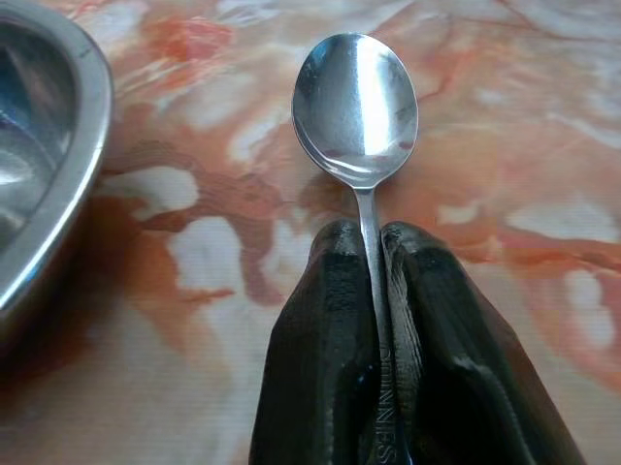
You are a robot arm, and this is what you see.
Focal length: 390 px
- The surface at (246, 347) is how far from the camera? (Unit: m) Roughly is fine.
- 0.10 m.
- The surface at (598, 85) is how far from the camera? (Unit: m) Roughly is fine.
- 0.17 m.
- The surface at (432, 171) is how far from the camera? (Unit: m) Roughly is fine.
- 0.14 m.
